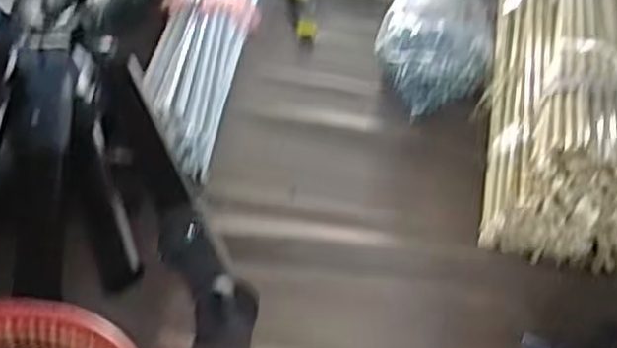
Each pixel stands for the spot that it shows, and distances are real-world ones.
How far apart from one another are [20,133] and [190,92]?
0.223 metres

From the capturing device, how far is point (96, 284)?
0.781 meters

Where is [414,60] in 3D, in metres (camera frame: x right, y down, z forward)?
(0.170, -0.179, 1.114)

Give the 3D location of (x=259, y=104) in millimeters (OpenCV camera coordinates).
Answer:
(-71, -104, 1064)

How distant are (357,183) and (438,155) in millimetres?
130

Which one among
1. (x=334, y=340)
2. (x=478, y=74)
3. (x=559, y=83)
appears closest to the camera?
(x=334, y=340)

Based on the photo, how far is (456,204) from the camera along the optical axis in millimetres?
931

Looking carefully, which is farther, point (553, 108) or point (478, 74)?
point (478, 74)

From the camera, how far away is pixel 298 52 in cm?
119.2

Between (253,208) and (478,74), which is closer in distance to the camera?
(253,208)

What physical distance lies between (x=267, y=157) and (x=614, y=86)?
18.45 inches

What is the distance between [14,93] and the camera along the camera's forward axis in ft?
2.871

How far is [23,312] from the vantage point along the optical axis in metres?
0.708

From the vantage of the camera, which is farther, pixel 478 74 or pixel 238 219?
pixel 478 74

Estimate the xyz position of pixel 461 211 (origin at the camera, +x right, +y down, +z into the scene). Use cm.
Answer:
(20.0, 4.9, 91.9)

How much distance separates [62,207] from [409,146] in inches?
18.76

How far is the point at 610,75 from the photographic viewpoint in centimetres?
89.1

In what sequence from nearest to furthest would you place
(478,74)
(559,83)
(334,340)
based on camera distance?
1. (334,340)
2. (559,83)
3. (478,74)

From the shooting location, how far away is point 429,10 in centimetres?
114.5

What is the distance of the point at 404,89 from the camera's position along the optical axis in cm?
109.7

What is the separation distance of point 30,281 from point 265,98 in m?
0.432

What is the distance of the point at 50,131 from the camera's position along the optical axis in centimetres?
86.5

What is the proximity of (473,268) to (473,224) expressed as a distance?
0.225 feet
